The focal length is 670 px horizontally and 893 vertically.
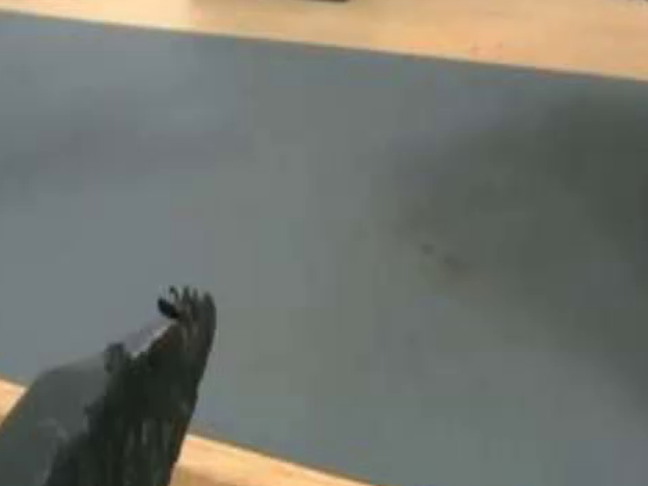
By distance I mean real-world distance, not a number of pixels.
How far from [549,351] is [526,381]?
0.020 metres

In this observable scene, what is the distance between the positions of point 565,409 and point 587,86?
1.027 ft

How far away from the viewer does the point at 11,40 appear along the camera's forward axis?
666mm

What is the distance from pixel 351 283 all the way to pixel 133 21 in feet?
1.526

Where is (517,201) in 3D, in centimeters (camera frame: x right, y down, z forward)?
(10.8, -1.8, 36.7)

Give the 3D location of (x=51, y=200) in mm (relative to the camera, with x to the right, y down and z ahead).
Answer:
(-149, -16, 407)

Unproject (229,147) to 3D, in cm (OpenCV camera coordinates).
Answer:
(-5.7, -4.4, 44.7)

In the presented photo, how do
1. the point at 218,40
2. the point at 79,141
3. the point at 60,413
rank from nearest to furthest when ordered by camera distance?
the point at 60,413 → the point at 79,141 → the point at 218,40

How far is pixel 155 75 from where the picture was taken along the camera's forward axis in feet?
1.861

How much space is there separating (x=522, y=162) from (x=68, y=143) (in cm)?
29.0

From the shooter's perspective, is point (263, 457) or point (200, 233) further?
point (200, 233)

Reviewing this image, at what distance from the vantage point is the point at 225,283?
330 mm

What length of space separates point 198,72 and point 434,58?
190 mm

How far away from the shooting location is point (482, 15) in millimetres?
678

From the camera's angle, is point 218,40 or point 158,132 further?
point 218,40

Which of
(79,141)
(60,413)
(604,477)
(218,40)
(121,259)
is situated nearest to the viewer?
(60,413)

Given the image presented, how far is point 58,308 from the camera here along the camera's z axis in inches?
12.81

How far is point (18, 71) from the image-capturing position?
0.590 m

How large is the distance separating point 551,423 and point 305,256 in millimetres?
146

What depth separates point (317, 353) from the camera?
28.4cm

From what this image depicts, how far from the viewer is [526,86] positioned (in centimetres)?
50.5

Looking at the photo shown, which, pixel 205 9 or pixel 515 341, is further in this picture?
pixel 205 9

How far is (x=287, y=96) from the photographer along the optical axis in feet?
1.681
